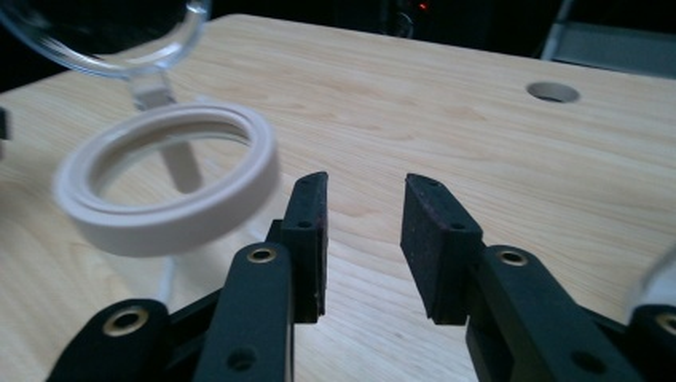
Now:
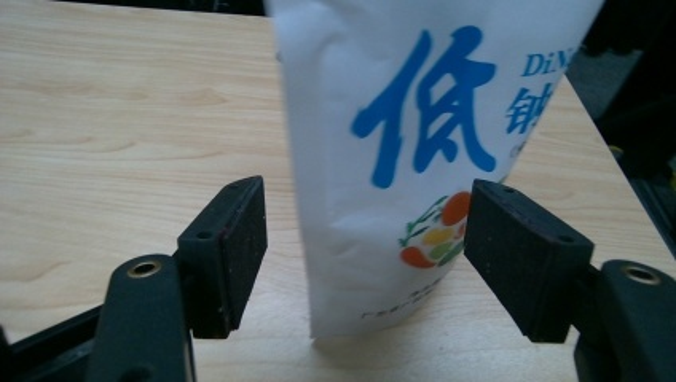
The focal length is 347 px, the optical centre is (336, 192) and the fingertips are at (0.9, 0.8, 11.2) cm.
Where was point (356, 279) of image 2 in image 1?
out of view
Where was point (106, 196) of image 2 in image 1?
[398, 171]
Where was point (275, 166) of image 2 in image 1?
[543, 180]
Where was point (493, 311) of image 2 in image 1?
out of view
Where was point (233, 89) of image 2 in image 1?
[490, 111]
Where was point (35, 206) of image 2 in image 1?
[347, 166]
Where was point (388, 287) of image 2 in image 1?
out of view
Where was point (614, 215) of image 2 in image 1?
out of view
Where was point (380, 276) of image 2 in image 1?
out of view
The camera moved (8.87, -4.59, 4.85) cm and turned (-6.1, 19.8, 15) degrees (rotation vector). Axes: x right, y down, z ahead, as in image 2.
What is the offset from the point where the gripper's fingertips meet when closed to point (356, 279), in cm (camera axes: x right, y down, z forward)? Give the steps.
Same point in image 1: out of view, so can't triangulate
Estimated depth ~ 12.5 cm
Right of the camera = (x - centre x) * depth / focal length = (356 - 336) * 12.5 / 347 = 0.7 cm
Down from the camera = (y - centre y) * depth / focal length = (279 - 192) * 12.5 / 347 = 3.1 cm
From the fingertips = (right, down, depth) - fingertips = (0.7, 3.1, 12.5) - (0.9, 0.8, 11.2) = (-0.2, 2.3, 1.3) cm
Would the fingertips close on that exact spot? no
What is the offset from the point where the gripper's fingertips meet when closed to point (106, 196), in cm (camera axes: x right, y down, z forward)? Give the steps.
Same point in image 1: (398, 171)
Lens distortion: small
With the camera's turn undone = (398, 171) rotated by (6.1, -19.8, -15) degrees = (265, 134)
Parallax in x = 265 - 106 = 159 px
Pixels from centre = 265 - 336 = -71 px
Depth = (focal length * move right - pixels from centre * move ahead) / parallax = (347 * 8.87 - (-71) * 4.85) / 159 = (3077.89 - (-344.35)) / 159 = 3422.24 / 159 = 21.5 cm
Right of the camera ~ -14.4 cm
Down from the camera ~ 0.3 cm
From the fingertips = (right, down, depth) - fingertips = (-14.4, 0.3, 21.5) - (0.9, 0.8, 11.2) = (-15.3, -0.5, 10.3) cm
Would the fingertips close on that exact spot? no
